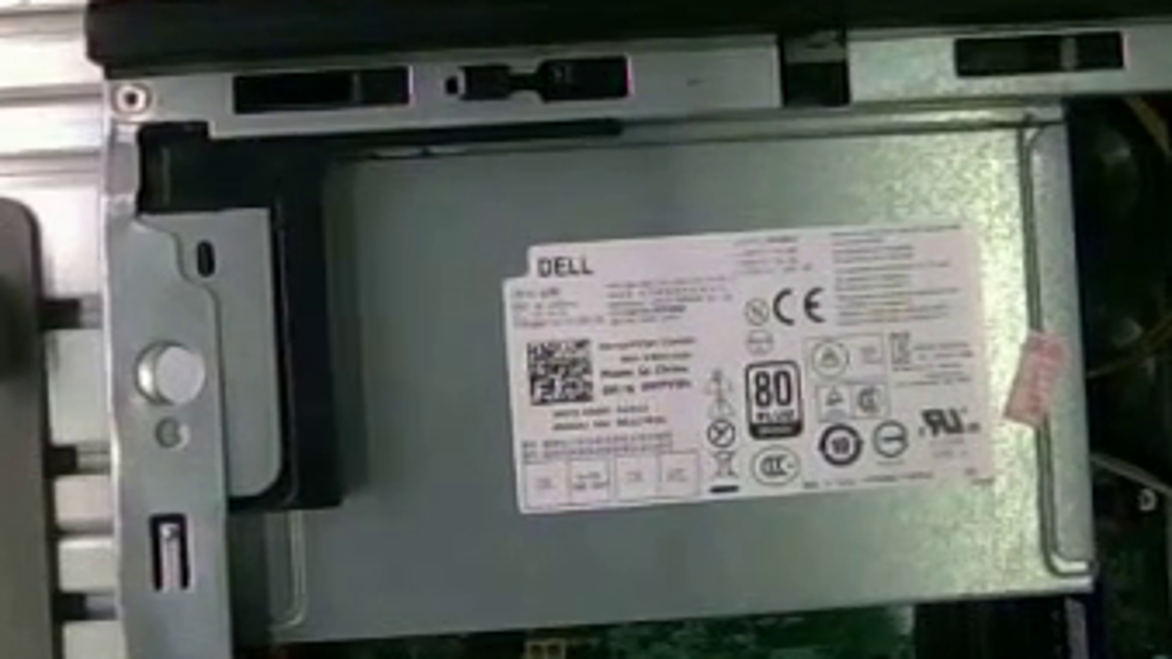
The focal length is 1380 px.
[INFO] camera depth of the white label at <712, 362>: 21.9 centimeters
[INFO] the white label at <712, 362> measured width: 4.3 centimeters
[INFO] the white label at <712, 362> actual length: 7.6 centimeters
